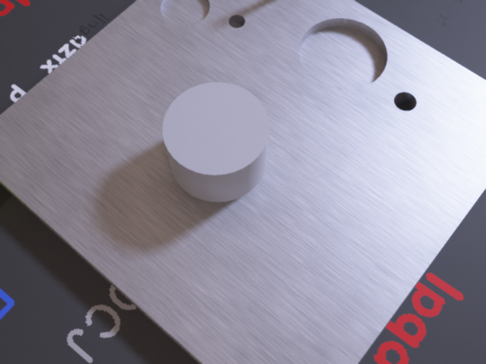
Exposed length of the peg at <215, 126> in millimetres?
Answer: 29
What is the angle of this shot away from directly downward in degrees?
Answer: 25
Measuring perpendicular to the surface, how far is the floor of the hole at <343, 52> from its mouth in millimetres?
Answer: 7
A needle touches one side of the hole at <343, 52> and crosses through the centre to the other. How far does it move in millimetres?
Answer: 47
